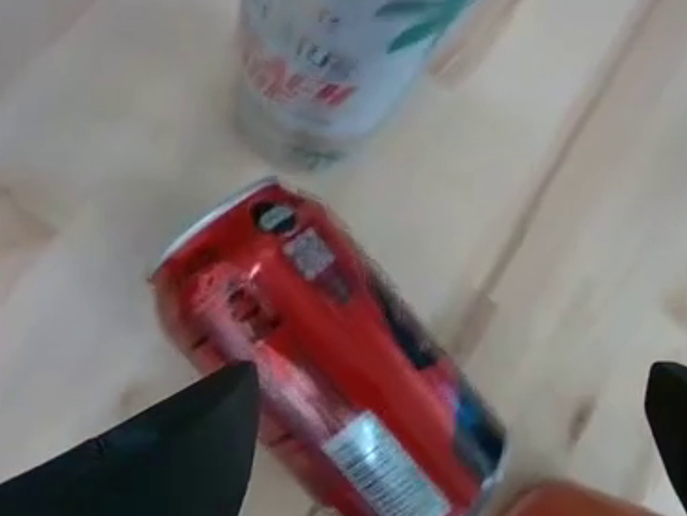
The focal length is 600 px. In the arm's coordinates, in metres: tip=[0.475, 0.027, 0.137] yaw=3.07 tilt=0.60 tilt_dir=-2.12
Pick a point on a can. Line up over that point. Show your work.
Can: pixel (381, 426)
Spot straight below the gripper: (393, 393)
Gap right in the picture ≈ -0.002 m
Gap up in the picture ≈ -0.008 m
Picture right, in the arm's axes = (cos(yaw), sin(yaw)) = (cos(3.07), sin(3.07)) = (-0.997, 0.072)
Picture up, in the arm's axes = (-sin(yaw), cos(yaw)) = (-0.072, -0.997)
Move = gap right × picture right + gap up × picture up = -0.002 × (-0.997, 0.072) + (-0.008) × (-0.072, -0.997) = (0.003, 0.008) m
New position = tip + move = (0.475, 0.027) + (0.003, 0.008) = (0.478, 0.035) m
Distance to move = √(0.003² + 0.008²) = 0.009 m
Lined up already (within 0.02 m)? 0.009 < 0.02, so yes
